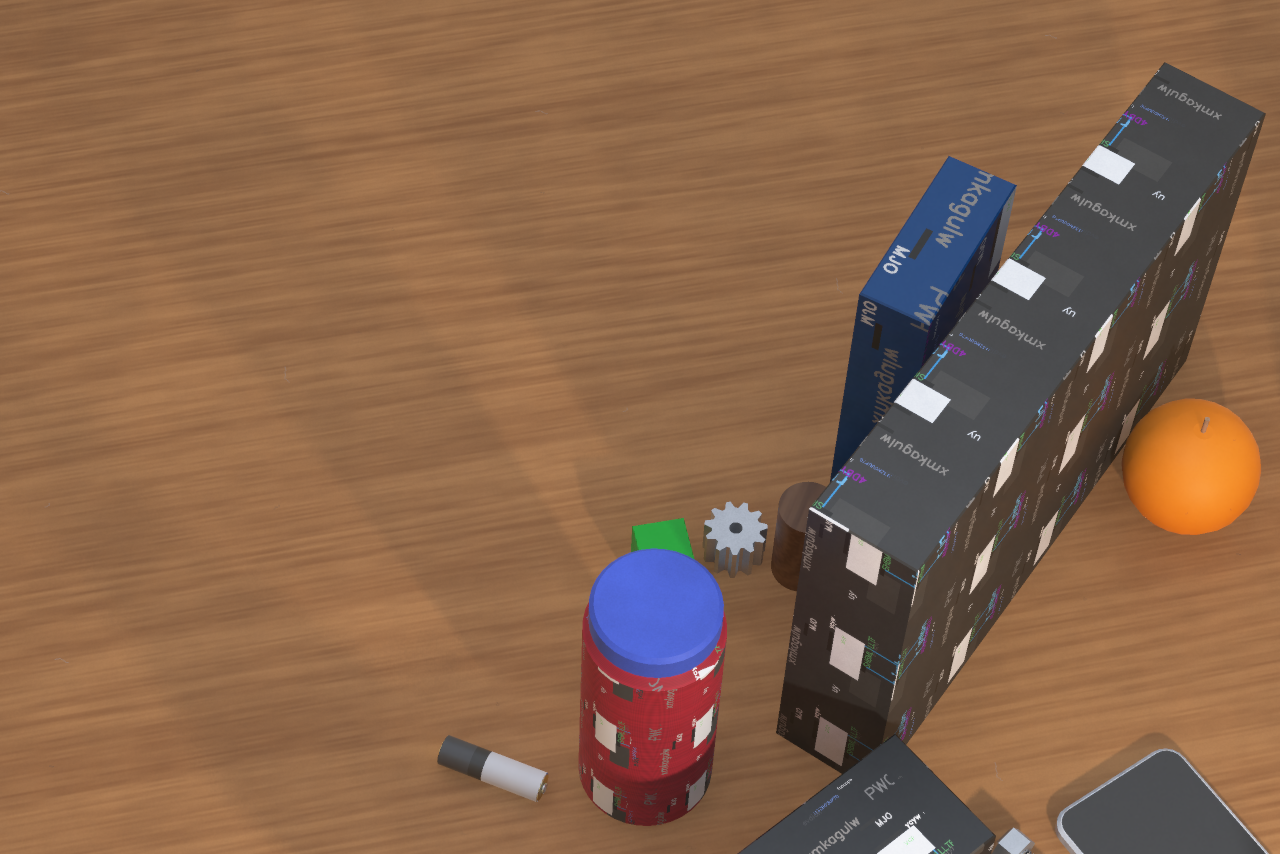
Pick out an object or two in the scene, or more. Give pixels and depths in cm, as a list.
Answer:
- battery (492, 768): 130.0 cm
- box (1011, 422): 119.7 cm

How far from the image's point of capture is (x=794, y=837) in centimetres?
121.2

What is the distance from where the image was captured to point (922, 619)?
47.64 inches

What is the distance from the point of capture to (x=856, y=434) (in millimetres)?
1332

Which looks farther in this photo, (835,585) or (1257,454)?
(1257,454)

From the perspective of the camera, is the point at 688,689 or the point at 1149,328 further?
the point at 1149,328

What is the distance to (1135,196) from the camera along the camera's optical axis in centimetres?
126.9

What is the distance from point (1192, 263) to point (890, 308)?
0.570ft

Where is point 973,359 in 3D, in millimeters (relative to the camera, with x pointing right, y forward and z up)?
(142, 1215, 29)

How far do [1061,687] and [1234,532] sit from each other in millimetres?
128

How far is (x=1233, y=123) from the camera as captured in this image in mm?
1295

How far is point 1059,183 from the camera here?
1524 mm

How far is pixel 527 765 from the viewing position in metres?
1.30

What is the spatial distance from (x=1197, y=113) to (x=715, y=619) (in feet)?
1.09

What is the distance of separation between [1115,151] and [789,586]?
0.26m

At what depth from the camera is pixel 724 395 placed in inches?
56.62

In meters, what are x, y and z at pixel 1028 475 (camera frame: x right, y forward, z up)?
(0.171, 1.250, -0.021)
